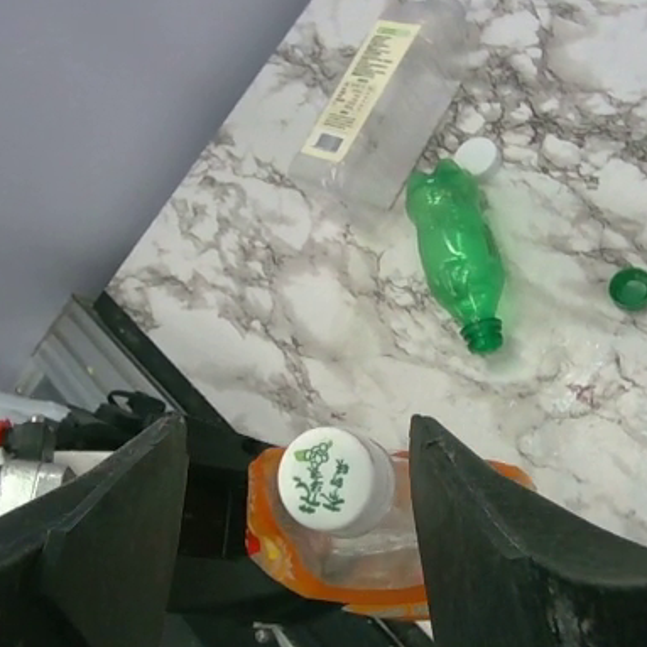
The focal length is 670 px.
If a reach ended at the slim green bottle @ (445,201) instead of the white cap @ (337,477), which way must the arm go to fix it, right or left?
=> Left
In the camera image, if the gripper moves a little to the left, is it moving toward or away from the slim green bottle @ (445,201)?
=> Away from
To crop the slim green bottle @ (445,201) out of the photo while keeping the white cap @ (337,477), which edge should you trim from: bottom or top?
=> Top
